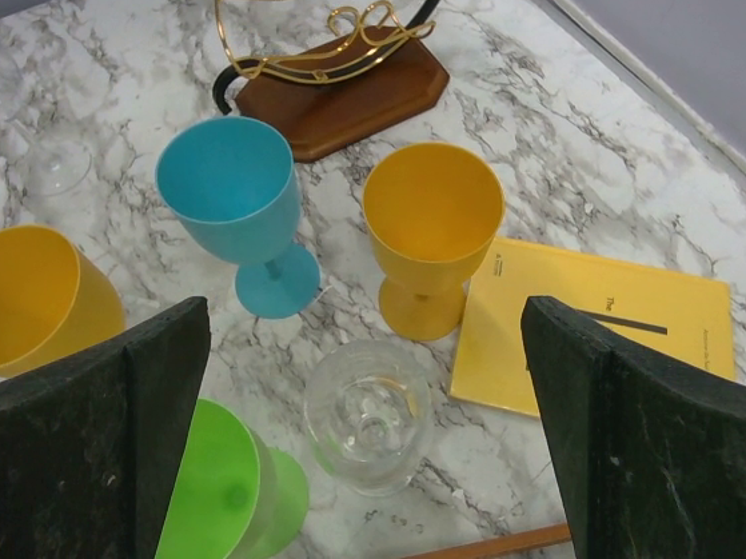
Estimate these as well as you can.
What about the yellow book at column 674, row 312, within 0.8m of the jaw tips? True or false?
true

